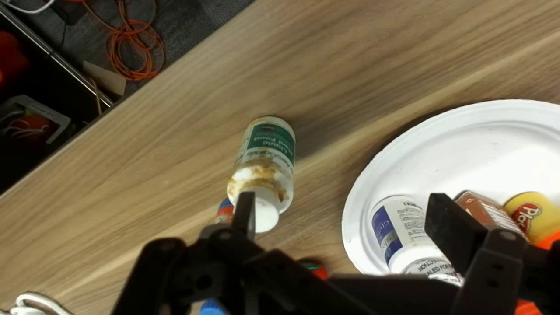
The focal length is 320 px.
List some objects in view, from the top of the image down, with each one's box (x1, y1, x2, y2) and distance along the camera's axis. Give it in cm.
1. orange cable: [66, 0, 165, 81], 125.9 cm
2. white paper plate: [342, 100, 560, 274], 26.0 cm
3. liquid plant food bottle: [227, 116, 295, 233], 19.2 cm
4. yellow Play-Doh container: [504, 192, 560, 249], 25.8 cm
5. white blue pill bottle: [371, 196, 462, 285], 26.0 cm

